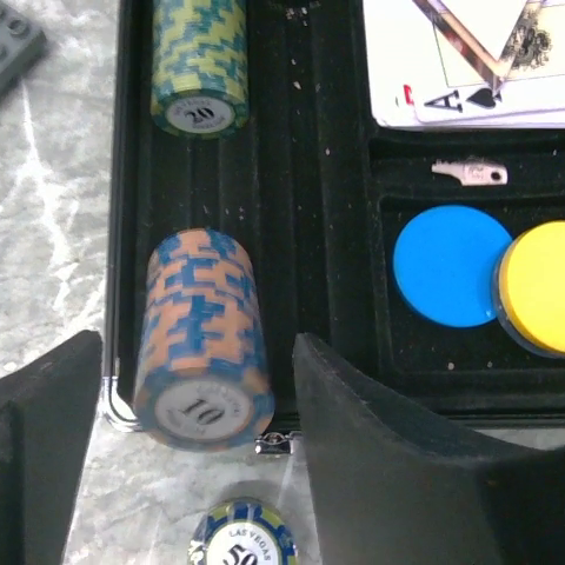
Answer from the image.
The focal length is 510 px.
**Question:** The yellow disc at [564, 277], relative to the gripper: left side or right side?
**Answer:** Right.

**Question:** left or right of the jaws: the blue disc at [453, 240]
**Answer:** Right.

